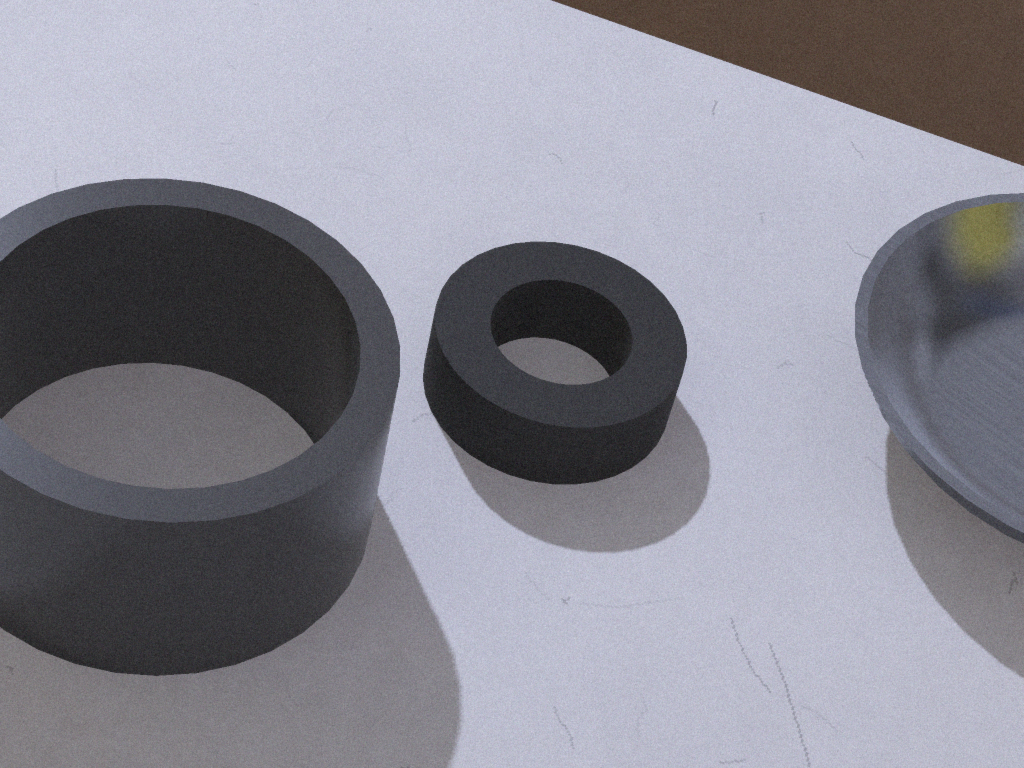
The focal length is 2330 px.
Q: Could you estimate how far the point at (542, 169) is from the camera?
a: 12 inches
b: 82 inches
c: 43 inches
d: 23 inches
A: d
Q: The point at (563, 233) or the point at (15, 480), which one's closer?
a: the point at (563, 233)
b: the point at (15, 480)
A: b
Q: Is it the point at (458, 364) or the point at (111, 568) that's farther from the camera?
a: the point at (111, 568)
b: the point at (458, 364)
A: b
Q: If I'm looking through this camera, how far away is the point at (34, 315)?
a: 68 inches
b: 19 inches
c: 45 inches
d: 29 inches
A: b
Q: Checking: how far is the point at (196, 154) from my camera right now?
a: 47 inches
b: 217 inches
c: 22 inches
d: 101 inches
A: c
